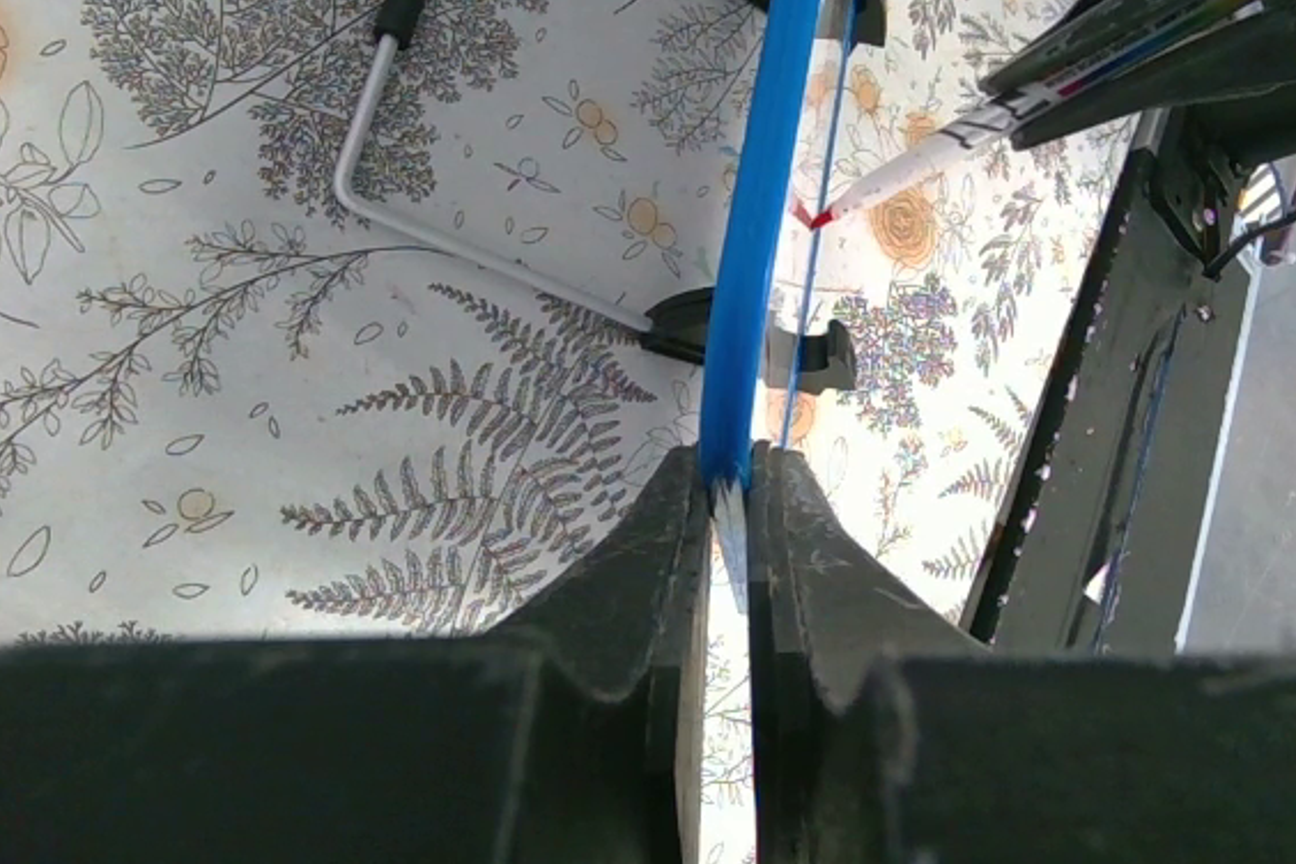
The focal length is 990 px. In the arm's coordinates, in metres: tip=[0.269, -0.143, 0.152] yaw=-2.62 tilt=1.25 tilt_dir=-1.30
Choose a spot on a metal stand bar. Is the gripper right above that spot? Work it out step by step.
Metal stand bar: at (368, 104)
Where the gripper would land: (413, 543)
Offset right in the picture ≈ -0.027 m
Offset up in the picture ≈ 0.115 m
Picture right, in the arm's axes = (cos(yaw), sin(yaw)) = (cos(-2.62), sin(-2.62)) = (-0.867, -0.498)
Picture up, in the arm's axes = (-sin(yaw), cos(yaw)) = (0.498, -0.867)
Move = offset right · picture right + offset up · picture up = -0.027 · (-0.867, -0.498) + 0.115 · (0.498, -0.867) = (0.081, -0.086) m
New position = tip + move = (0.269, -0.143) + (0.081, -0.086) = (0.350, -0.229) m
Distance to move = √(0.081² + (-0.086)²) = 0.118 m
Lined up (within 0.02 m)? 0.118 ≥ 0.02, so no
